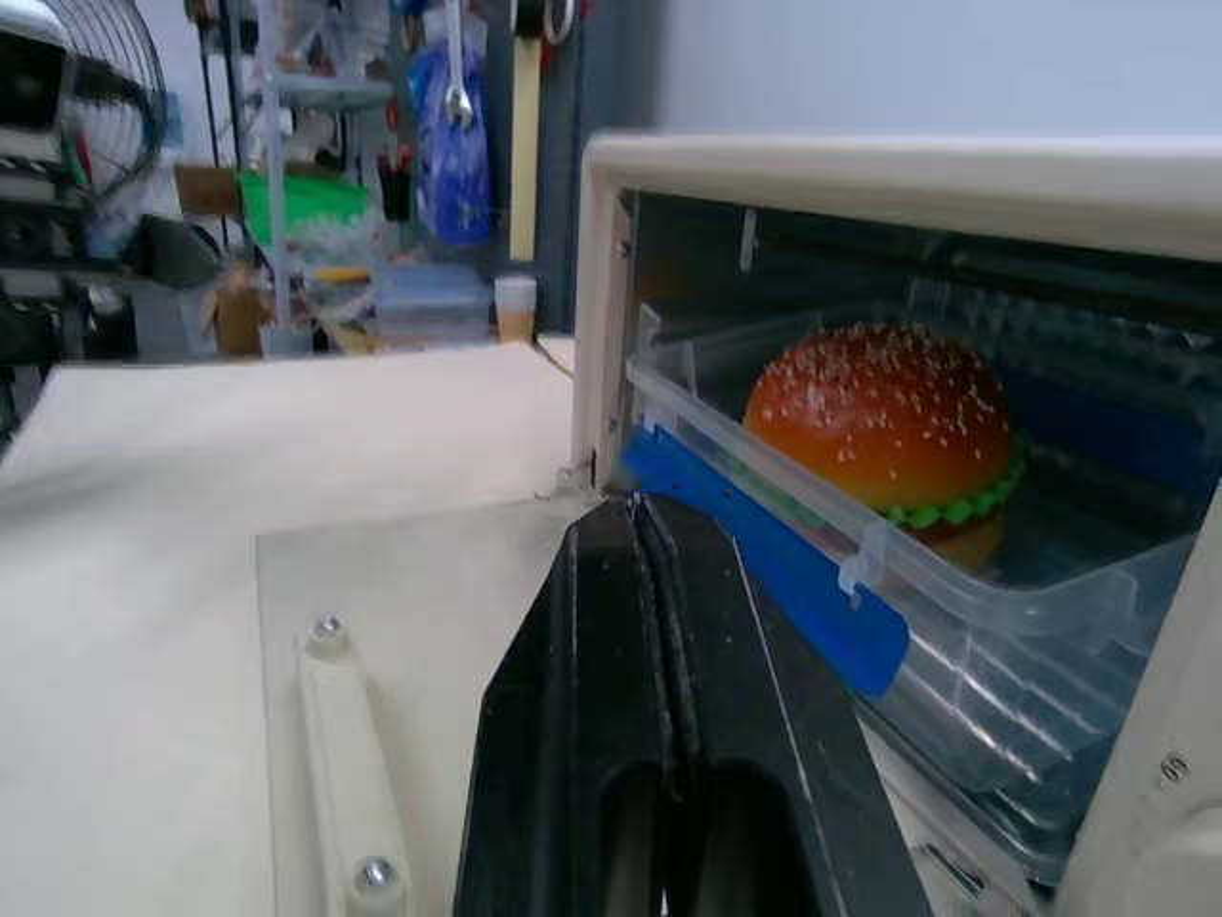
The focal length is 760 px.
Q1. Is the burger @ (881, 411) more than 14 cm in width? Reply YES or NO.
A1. NO

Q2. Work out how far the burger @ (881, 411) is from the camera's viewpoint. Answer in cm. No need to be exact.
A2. 25 cm

